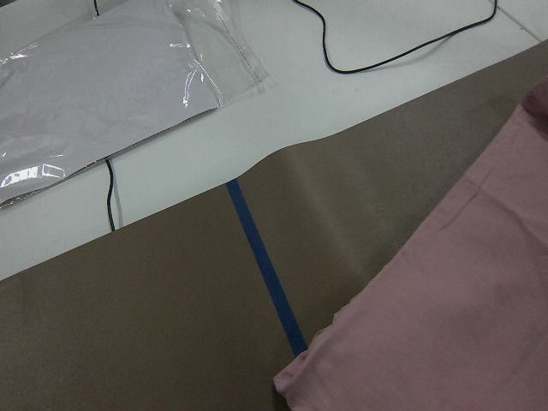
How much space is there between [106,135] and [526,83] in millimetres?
480

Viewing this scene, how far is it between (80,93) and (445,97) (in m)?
0.493

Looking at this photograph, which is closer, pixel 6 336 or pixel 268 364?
pixel 268 364

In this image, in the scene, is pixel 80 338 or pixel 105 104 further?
pixel 105 104

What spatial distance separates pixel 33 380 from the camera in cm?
28.5

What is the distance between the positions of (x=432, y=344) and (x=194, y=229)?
191 millimetres

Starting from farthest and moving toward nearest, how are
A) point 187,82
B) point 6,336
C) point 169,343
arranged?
1. point 187,82
2. point 6,336
3. point 169,343

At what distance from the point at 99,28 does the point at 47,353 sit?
53.5 cm

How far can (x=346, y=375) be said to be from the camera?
0.249m

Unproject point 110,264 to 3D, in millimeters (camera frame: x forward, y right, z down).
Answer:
(320, -132, 45)

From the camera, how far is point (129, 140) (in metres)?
0.524

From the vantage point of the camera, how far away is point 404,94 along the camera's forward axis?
485 millimetres

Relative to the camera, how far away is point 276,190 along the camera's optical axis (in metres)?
0.324

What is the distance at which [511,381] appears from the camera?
0.232 metres

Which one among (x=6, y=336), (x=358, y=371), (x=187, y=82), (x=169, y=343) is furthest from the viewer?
(x=187, y=82)

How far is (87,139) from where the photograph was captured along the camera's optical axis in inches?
21.12

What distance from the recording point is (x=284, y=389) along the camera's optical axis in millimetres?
252

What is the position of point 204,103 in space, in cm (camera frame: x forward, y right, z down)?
(53.4, -9.4, -14.0)

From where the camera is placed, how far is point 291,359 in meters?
0.260

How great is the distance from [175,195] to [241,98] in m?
0.161

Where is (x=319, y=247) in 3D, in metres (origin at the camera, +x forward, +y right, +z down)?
(0.294, 0.033, 0.030)

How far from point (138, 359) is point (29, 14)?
710mm

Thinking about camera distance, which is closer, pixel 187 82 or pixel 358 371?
pixel 358 371
